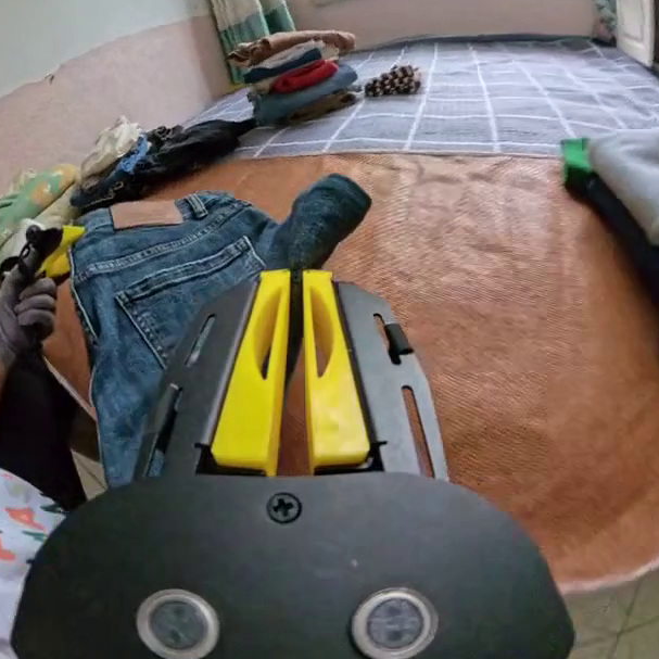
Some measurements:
1. Find the depth of the spot at pixel (420, 90). A rough figure will do. Reply in plain English.
Depth: 117 centimetres.
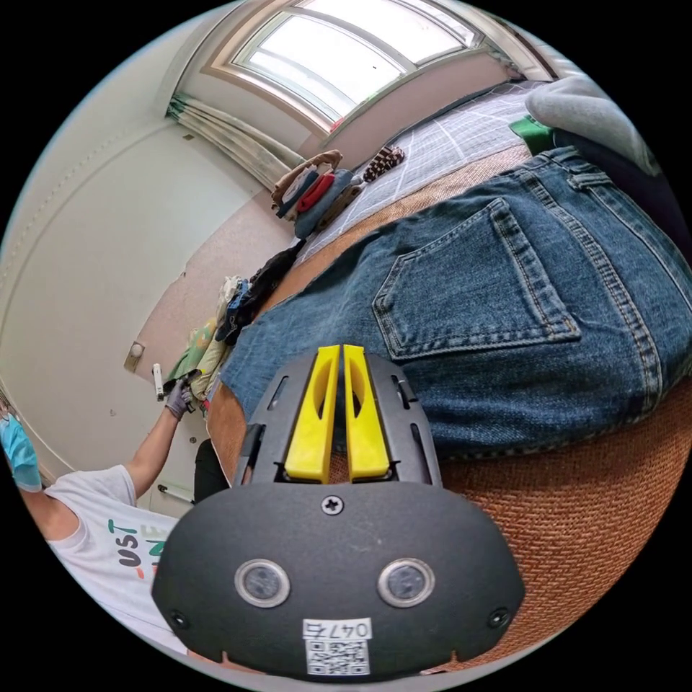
2. Find the depth of the spot at pixel (440, 240). A rough figure will do. Reply in plain English.
Depth: 30 centimetres.
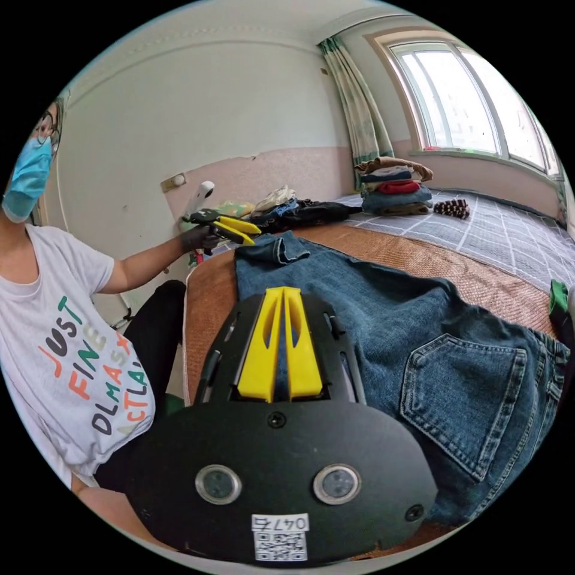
3. Find the depth of the spot at pixel (359, 413). A rough figure will do. Reply in plain English.
Depth: 5 centimetres.
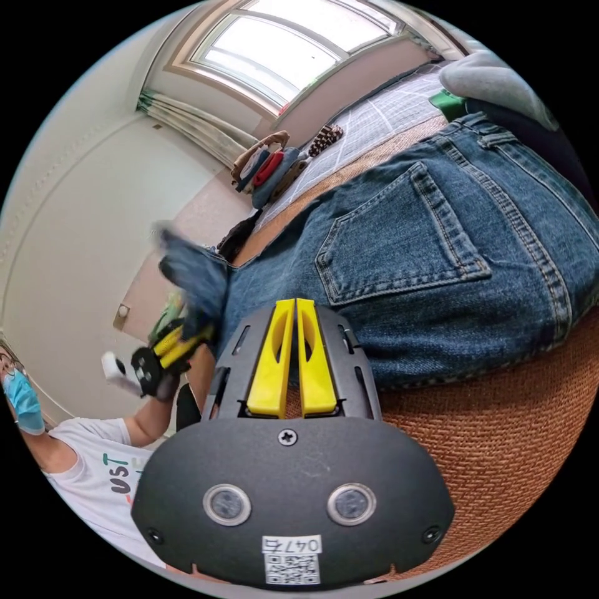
4. Find the depth of the spot at pixel (336, 257). A rough figure will do. Reply in plain English.
Depth: 32 centimetres.
